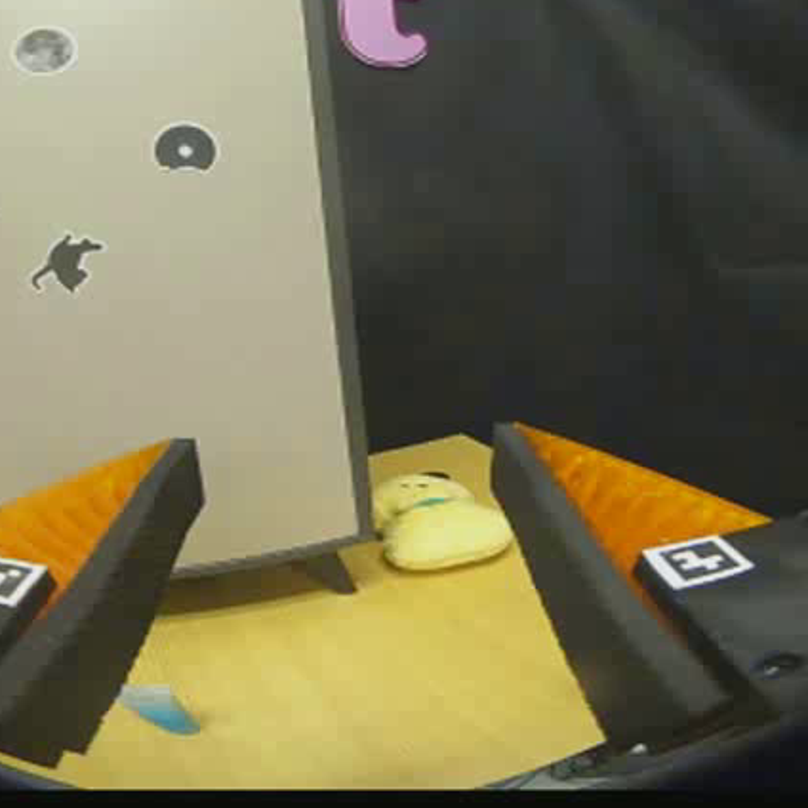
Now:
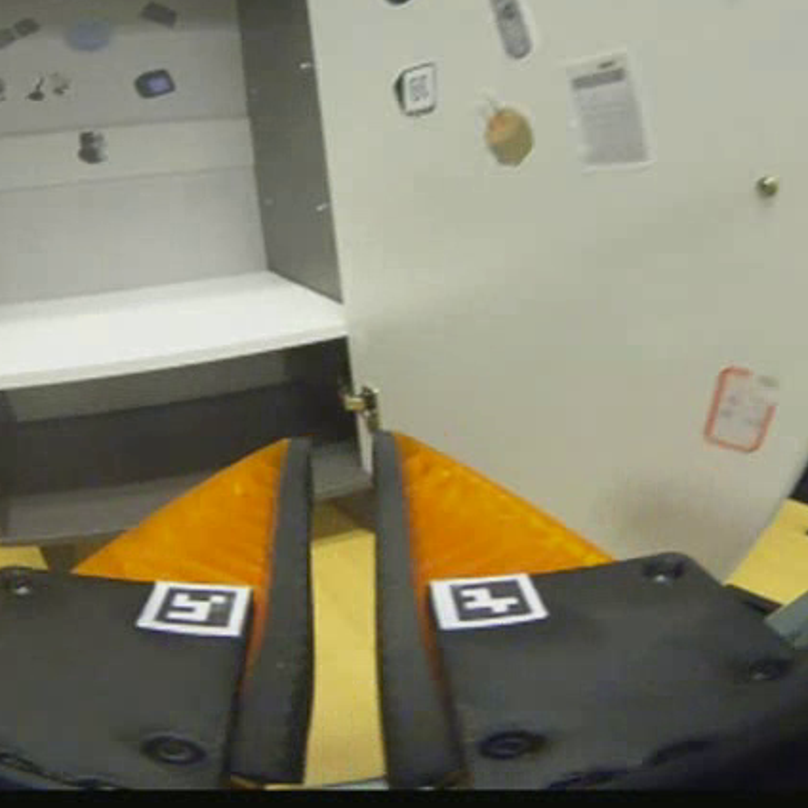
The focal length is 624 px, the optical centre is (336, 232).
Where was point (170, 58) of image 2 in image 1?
hidden
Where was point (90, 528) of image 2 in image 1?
hidden
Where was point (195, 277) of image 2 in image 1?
hidden
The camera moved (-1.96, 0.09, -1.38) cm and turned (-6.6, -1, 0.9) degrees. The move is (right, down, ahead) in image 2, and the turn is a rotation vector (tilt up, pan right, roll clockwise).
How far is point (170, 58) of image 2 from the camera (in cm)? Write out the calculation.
In image 1: hidden, so can't triangulate
Depth by eye ≈ 68.8 cm
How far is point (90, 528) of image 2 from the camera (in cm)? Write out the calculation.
In image 1: hidden, so can't triangulate
Depth by eye ≈ 48.8 cm
